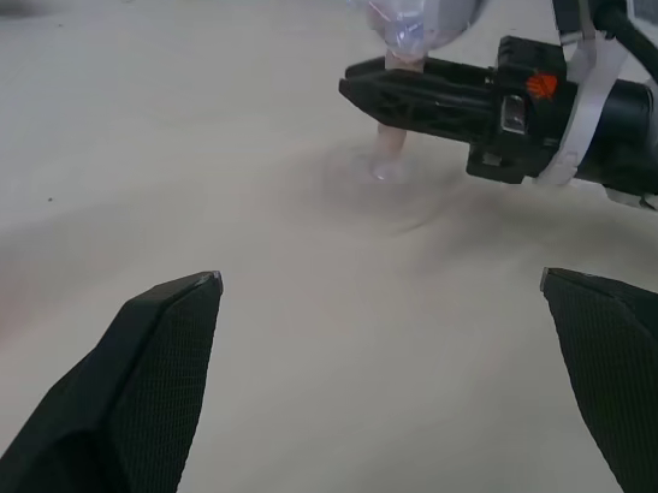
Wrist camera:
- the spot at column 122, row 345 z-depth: 0.07 m.
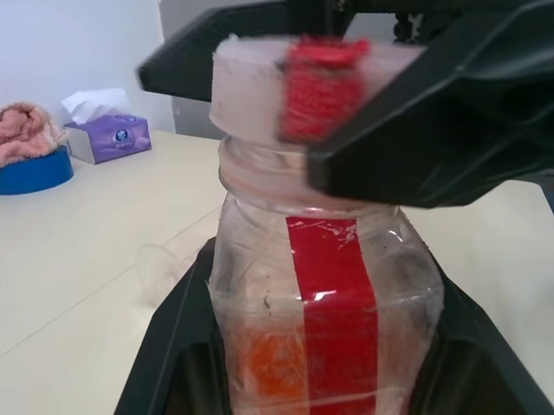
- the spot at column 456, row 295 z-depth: 0.06 m.
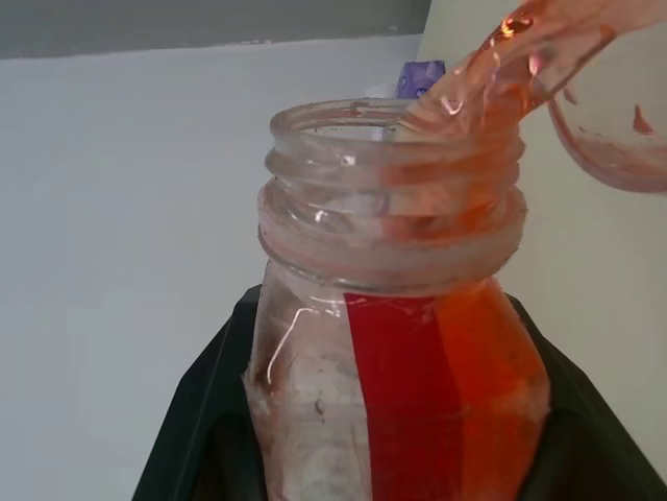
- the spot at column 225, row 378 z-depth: 0.07 m.
